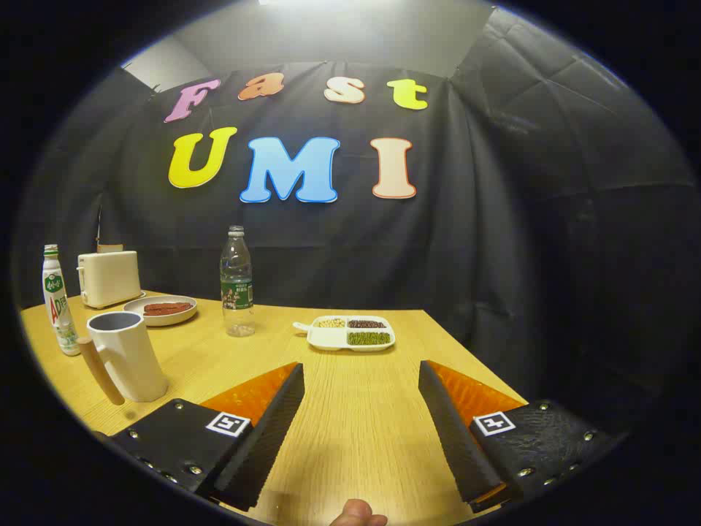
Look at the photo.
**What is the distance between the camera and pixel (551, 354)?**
51.0 centimeters

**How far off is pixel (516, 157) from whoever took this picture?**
59.7 centimeters

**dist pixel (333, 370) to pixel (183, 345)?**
27.3 centimeters

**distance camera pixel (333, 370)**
30.4 centimeters

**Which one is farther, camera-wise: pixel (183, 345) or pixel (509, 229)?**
pixel (509, 229)

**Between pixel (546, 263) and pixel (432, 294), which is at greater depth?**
pixel (432, 294)

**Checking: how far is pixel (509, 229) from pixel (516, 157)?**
30.4 centimeters

